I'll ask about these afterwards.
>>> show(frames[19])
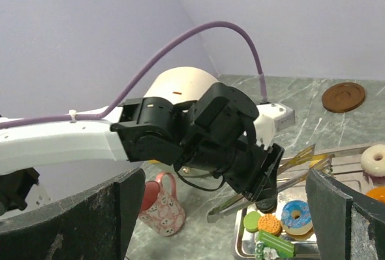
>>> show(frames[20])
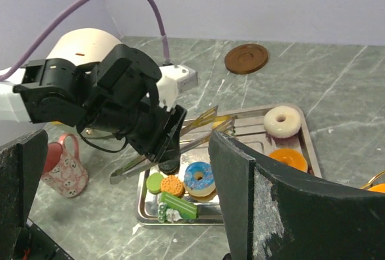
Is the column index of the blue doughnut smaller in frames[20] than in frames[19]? Yes
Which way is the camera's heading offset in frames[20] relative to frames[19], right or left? Right
